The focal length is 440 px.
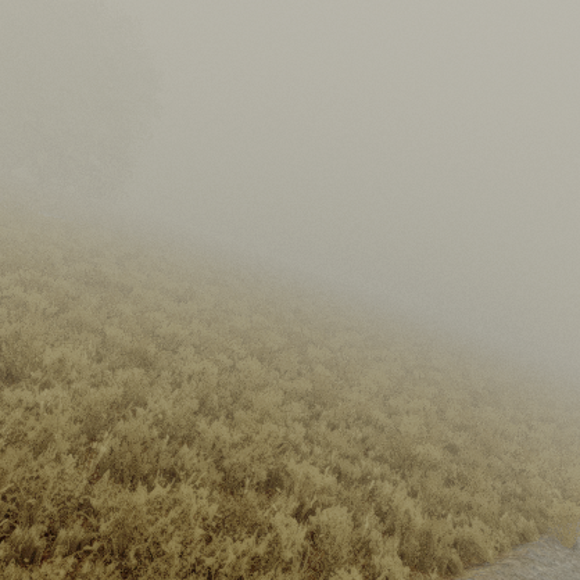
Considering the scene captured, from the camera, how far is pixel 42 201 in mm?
30480

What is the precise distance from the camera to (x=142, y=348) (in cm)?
814

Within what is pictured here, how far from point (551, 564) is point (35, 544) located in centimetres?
572

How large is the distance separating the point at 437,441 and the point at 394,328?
18703mm

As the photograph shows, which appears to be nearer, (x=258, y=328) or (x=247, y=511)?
(x=247, y=511)

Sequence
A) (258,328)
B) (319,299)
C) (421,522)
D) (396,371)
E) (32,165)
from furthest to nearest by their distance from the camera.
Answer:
(32,165), (319,299), (396,371), (258,328), (421,522)

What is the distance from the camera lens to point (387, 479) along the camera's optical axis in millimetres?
7050

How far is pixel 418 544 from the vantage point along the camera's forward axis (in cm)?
522

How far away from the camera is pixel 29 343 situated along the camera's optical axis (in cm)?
668

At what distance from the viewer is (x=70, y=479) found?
14.5 ft

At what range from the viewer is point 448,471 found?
313 inches

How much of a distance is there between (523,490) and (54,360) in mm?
8077

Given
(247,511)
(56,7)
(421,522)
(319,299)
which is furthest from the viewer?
(56,7)

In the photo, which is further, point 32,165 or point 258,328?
point 32,165

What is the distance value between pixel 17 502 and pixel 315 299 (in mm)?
27174

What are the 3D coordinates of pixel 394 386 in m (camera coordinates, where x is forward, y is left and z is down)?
(12.66, -3.07, 2.75)

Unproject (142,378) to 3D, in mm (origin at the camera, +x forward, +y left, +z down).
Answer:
(7268, 2225, 1343)

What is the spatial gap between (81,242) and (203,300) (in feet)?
22.7

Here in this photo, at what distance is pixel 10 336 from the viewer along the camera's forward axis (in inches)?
279

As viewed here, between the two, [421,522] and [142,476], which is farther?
[421,522]
